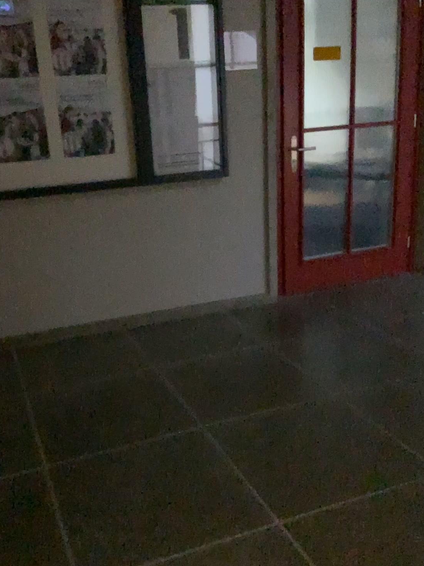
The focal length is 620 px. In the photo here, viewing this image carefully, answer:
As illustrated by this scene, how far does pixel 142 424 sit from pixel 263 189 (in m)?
1.91

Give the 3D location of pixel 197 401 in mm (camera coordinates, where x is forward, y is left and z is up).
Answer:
(2928, 70, -560)

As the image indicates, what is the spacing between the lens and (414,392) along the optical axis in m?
2.90

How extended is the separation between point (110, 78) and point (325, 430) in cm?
224

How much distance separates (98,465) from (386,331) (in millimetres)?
1938

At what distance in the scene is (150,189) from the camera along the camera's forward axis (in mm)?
3773

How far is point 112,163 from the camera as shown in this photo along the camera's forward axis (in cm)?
365

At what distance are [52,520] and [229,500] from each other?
0.62 m

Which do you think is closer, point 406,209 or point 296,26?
point 296,26

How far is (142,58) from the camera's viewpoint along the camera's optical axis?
3.56 metres

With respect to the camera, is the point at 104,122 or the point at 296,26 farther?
the point at 296,26

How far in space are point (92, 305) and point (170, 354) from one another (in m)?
0.67

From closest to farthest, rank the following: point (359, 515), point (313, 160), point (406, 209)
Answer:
point (359, 515)
point (313, 160)
point (406, 209)

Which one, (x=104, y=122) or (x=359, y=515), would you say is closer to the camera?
(x=359, y=515)

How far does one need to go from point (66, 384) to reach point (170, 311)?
3.43 ft

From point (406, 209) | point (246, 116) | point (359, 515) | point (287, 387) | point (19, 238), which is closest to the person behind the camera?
point (359, 515)

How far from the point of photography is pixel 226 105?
3.83 metres

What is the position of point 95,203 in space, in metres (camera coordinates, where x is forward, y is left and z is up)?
(3.67, 0.69, 0.47)

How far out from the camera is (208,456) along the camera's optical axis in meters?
2.47

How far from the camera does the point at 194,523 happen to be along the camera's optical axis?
208cm

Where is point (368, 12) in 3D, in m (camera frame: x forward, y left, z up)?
(4.12, -1.02, 1.77)

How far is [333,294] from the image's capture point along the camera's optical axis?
435 cm

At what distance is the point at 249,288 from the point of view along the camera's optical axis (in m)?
4.19
